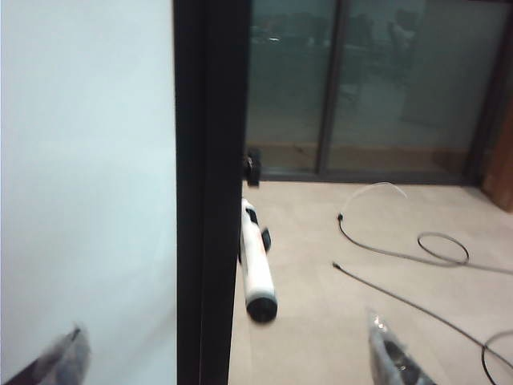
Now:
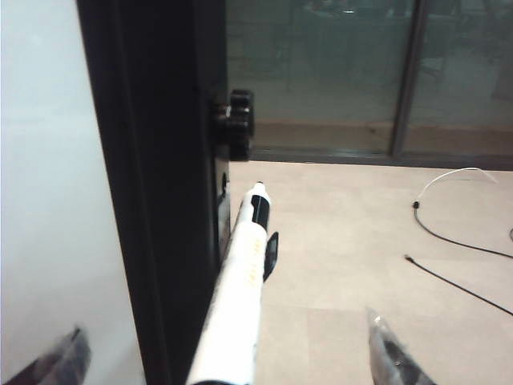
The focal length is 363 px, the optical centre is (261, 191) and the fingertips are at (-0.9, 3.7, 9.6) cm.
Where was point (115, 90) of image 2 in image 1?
[195, 146]
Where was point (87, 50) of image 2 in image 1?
[177, 116]
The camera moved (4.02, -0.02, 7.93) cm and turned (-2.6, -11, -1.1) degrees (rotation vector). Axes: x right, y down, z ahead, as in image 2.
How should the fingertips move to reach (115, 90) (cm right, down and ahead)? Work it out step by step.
Same point in image 1: (195, 146)
Lens distortion: small
Corrected for the turn = (195, 146) rotated by (2.6, 11, 1.1) degrees = (266, 129)
Disparity in x = 266 − 115 = 151 px
Pixels from centre = 266 − 261 = 5 px
Depth = (focal length × move right − pixels from centre × move ahead) ÷ disparity = (363 × 4.02 − 5 × 7.93) ÷ 151 = (1459.26 − 39.65) ÷ 151 = 1419.61 ÷ 151 = 9.4 cm
Right of the camera = (x − centre x) × depth ÷ focal length = (115 − 261) × 9.4 ÷ 363 = -3.8 cm
Down from the camera = (y − centre y) × depth ÷ focal length = (90 − 191) × 9.4 ÷ 363 = -2.6 cm
Offset = (right, down, depth) − fingertips = (-3.8, -2.6, 9.4) − (-0.9, 3.7, 9.6) = (-2.9, -6.3, -0.2) cm
Would closing now pinch that exact spot? no
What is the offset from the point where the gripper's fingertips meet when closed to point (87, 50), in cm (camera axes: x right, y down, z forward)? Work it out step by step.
Same point in image 1: (177, 116)
Lens distortion: small
Corrected for the turn = (177, 116) rotated by (2.6, 11, 1.1) degrees = (249, 100)
Disparity in x = 249 − 87 = 162 px
Pixels from centre = 249 − 261 = -12 px
Depth = (focal length × move right − pixels from centre × move ahead) ÷ disparity = (363 × 4.02 − (-12) × 7.93) ÷ 162 = (1459.26 − (-95.16)) ÷ 162 = 1554.42 ÷ 162 = 9.6 cm
Right of the camera = (x − centre x) × depth ÷ focal length = (87 − 261) × 9.6 ÷ 363 = -4.6 cm
Down from the camera = (y − centre y) × depth ÷ focal length = (50 − 191) × 9.6 ÷ 363 = -3.7 cm
Offset = (right, down, depth) − fingertips = (-4.6, -3.7, 9.6) − (-0.9, 3.7, 9.6) = (-3.7, -7.4, 0.0) cm
Would closing now pinch that exact spot? no
